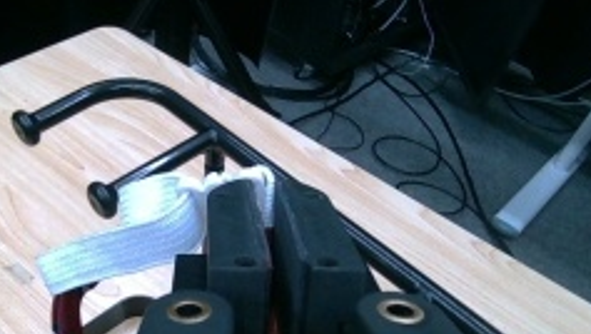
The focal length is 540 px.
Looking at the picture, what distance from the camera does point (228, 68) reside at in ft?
4.98

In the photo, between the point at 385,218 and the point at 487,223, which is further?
the point at 487,223

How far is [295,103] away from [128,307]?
4.585 ft

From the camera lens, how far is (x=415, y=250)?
429mm

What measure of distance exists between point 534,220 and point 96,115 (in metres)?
1.29

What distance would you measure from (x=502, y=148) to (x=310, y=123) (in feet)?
1.86

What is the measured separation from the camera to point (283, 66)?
1.78 metres

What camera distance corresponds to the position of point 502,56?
1.49 m

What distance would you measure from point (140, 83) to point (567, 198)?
5.190 ft

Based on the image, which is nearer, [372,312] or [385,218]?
[372,312]

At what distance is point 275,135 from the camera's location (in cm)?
50.7

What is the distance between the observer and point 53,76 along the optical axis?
0.52 m

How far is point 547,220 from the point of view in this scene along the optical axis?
4.890ft

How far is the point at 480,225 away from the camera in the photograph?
4.674 feet

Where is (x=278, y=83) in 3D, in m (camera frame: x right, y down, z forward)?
(-0.059, -0.257, 1.712)

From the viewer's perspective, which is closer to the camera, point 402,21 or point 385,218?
point 385,218

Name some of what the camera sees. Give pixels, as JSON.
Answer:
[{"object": "white elastic strap", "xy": [120, 235]}]

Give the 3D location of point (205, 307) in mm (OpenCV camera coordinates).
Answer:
(-12, 19, 70)
